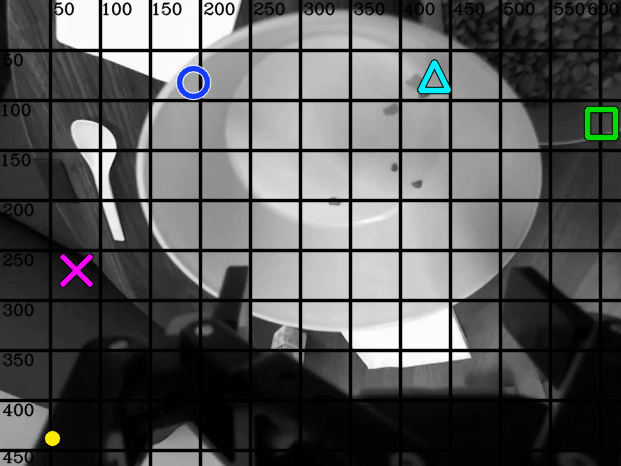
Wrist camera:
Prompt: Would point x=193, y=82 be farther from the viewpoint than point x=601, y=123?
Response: no

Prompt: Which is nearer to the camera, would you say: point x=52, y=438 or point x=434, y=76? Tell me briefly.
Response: The nearer one is point x=52, y=438.

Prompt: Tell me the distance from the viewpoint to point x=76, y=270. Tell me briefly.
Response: I'd say 146 centimeters.

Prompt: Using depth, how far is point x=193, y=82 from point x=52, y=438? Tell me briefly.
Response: Around 15 centimeters.

